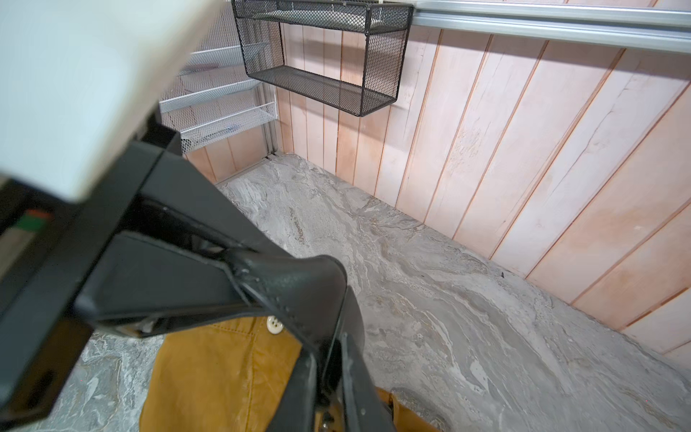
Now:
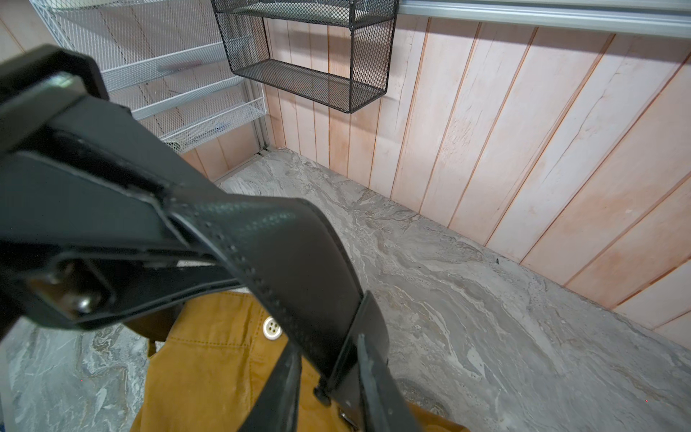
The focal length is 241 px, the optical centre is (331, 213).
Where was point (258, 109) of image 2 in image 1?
[268, 113]
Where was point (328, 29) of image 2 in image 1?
[343, 39]
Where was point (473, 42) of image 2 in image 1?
[483, 55]
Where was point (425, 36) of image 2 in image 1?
[437, 48]
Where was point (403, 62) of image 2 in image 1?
[414, 72]
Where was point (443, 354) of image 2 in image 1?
[445, 365]
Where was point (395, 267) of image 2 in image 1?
[398, 274]
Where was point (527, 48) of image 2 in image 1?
[537, 61]
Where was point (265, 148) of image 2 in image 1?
[273, 153]
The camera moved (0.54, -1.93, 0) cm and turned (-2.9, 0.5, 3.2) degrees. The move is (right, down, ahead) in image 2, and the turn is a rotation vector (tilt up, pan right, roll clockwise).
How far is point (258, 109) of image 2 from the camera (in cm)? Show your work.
Match in image 1: (268, 113)
Lens distortion: small, but non-square pixels can throw off triangulation
Depth by eye ≈ 69.7 cm
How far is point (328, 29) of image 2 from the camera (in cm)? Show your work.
Match in image 1: (343, 39)
Lens distortion: small, but non-square pixels can throw off triangulation
Depth by eye ≈ 49.2 cm
